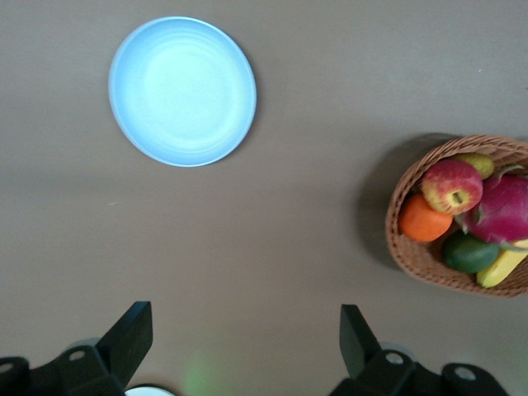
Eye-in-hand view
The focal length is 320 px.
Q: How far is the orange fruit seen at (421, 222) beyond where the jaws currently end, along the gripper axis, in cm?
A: 30 cm
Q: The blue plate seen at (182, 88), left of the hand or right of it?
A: Left
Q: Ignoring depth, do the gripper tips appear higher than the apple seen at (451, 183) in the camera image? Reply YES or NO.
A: NO
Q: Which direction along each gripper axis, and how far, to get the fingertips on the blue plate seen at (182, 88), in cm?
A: Left 11 cm, up 20 cm, forward 31 cm
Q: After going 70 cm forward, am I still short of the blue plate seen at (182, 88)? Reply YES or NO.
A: NO
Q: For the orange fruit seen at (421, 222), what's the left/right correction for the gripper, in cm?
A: Right 23 cm
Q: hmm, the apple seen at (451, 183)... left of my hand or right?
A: Right
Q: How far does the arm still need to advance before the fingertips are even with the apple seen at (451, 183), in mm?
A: 252 mm
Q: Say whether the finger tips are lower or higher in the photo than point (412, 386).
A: Higher
